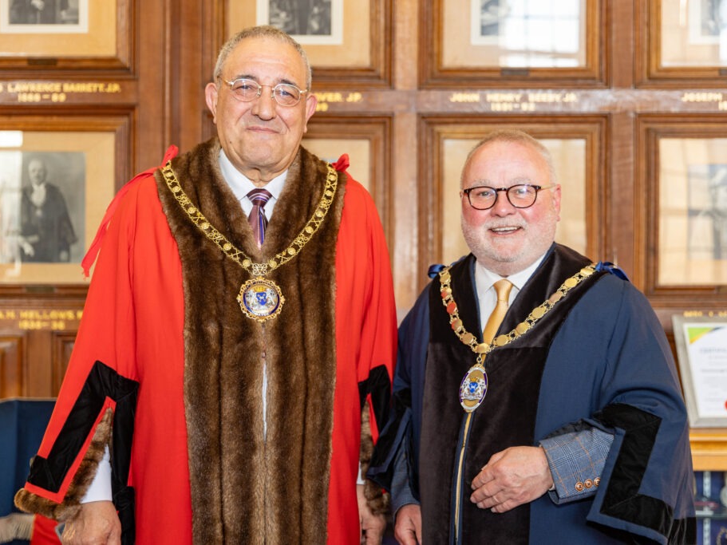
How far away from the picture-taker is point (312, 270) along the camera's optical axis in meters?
2.43

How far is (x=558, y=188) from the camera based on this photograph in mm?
2307

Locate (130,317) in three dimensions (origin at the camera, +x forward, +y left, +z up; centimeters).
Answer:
(237, 64, -12)

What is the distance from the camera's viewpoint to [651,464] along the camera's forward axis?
2.02 metres

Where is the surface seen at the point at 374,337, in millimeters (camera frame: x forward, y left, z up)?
(2572, -33, -192)

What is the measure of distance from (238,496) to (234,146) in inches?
37.9

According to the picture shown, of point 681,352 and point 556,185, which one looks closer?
point 556,185

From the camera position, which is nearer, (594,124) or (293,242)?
(293,242)

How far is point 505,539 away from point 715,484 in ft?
4.95

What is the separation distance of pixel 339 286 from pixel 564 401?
0.71 m

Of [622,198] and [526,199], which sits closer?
[526,199]

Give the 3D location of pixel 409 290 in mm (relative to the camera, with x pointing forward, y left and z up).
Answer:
(3655, -195, -78)

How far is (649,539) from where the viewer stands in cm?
203

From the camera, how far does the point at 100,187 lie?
368 centimetres

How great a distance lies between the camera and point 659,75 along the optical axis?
3.61 metres

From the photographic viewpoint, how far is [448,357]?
7.60ft

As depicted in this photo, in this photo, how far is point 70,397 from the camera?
7.49 feet

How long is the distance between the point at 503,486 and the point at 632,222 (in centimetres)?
188

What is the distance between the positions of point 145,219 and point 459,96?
5.54 ft

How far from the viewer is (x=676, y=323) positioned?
3.53m

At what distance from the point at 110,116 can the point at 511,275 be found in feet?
6.90
